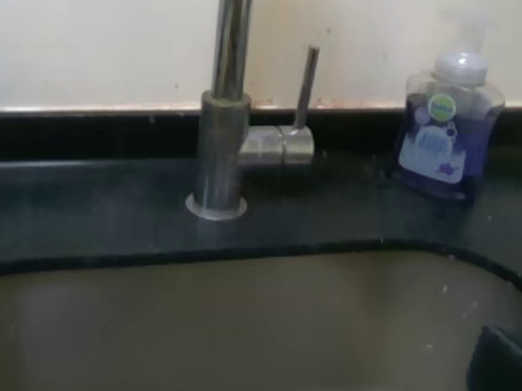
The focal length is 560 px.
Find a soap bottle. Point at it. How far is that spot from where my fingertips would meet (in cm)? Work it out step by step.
Where the fingertips would meet: pixel (202, 317), depth ≈ 9.9 cm
Soap bottle: pixel (453, 104), depth ≈ 47.2 cm
Ahead = object depth - fingertip depth = 47.2 - 9.9 = 37.3 cm
Right of the fingertips ≈ 21.4 cm
Down from the fingertips ≈ -6.6 cm
Distance = √(ahead² + right² + down²) = √(37.3² + 21.4² + (-6.6)²) = 43.5 cm
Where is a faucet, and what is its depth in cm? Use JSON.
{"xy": [238, 147], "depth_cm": 42.1}
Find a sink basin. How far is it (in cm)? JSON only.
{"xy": [301, 351], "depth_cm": 42.8}
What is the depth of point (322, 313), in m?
0.423
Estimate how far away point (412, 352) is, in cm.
42.9
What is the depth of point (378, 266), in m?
0.422
